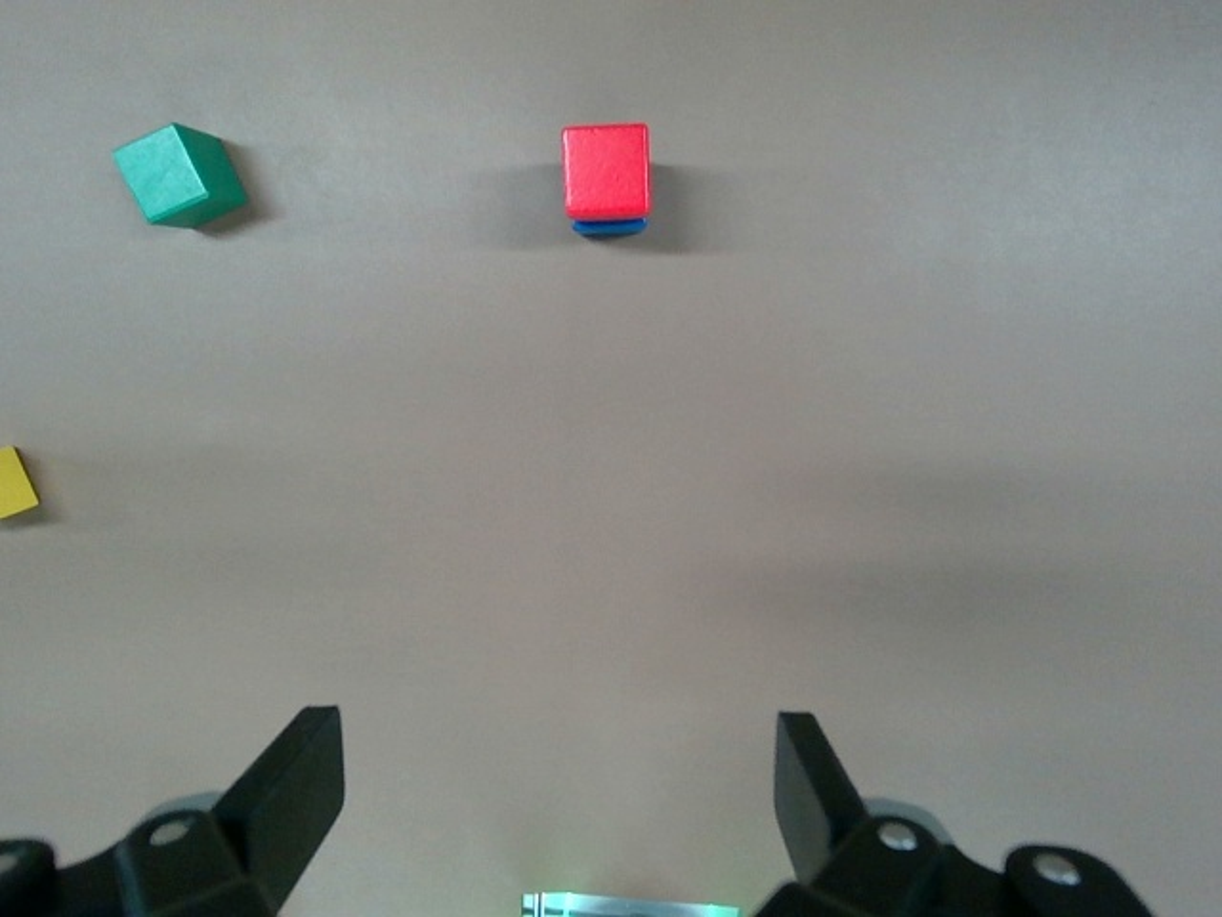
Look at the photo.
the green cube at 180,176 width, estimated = 2.6 inches
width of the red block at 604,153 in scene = 1.9 inches
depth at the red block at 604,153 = 16.5 inches
